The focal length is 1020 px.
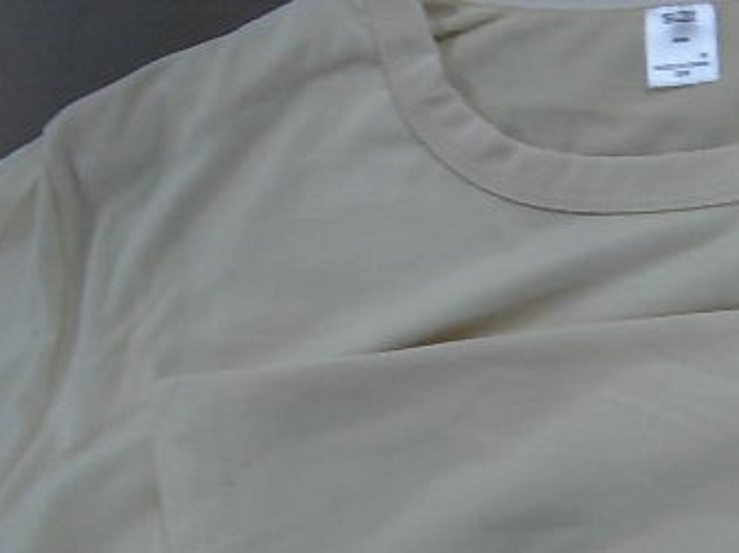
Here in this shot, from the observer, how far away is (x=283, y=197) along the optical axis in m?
0.330

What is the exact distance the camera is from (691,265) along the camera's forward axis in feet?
0.969

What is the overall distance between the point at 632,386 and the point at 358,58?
0.136 metres

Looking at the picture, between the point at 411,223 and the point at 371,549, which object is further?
the point at 411,223

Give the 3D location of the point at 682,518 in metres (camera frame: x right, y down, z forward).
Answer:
(0.087, 0.067, 0.279)

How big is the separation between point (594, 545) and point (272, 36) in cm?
19.1

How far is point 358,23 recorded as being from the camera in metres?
0.332

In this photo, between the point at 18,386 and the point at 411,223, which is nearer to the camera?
the point at 411,223

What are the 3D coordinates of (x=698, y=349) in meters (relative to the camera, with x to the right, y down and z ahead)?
(0.094, 0.021, 0.287)

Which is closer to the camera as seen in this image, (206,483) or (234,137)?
(206,483)

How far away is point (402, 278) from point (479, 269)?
24mm

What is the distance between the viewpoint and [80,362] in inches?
13.24

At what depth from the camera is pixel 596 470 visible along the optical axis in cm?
28.7

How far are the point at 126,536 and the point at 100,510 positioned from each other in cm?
1.2

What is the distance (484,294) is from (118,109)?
0.458 ft

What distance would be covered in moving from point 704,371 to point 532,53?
0.112 metres

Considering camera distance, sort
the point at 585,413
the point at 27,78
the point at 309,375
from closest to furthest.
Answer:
the point at 585,413, the point at 309,375, the point at 27,78

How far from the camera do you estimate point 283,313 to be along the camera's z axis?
0.323 metres

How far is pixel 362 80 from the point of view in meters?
0.330

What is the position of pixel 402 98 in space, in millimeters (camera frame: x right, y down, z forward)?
(11, -57, 326)

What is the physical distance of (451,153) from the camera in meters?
0.319

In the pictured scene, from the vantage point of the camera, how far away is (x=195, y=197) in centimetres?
33.7

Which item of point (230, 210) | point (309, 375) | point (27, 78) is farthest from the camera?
point (27, 78)
